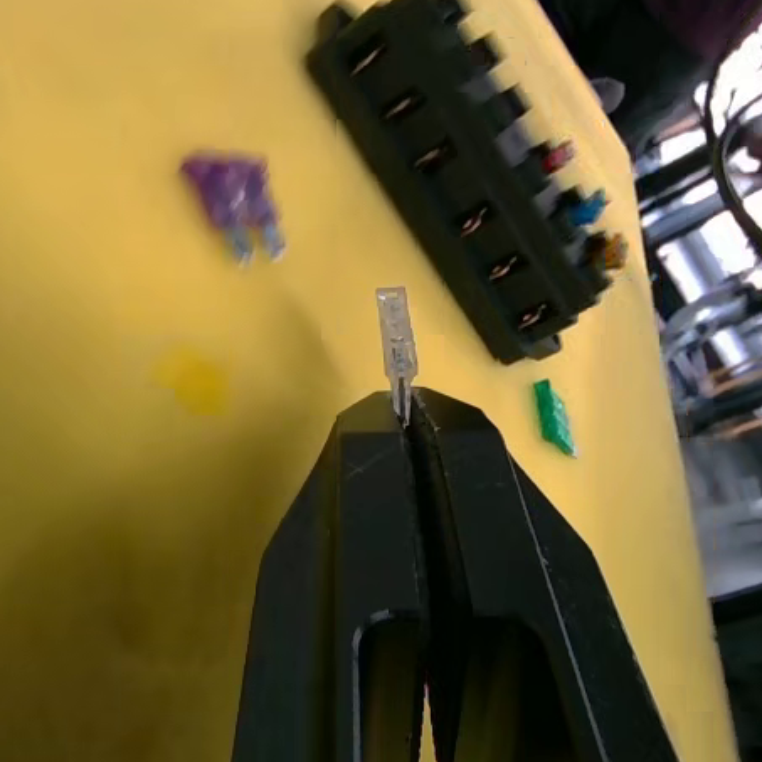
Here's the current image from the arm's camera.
Whats the length of the fuse box
(in mm) Use a full sentence.
End to end, the fuse box spans about 90 mm.
Find which of the grey fuse and the fuse box lies farther from the camera. Use a full sentence.
Of the grey fuse and the fuse box, the one farther from the camera is the fuse box.
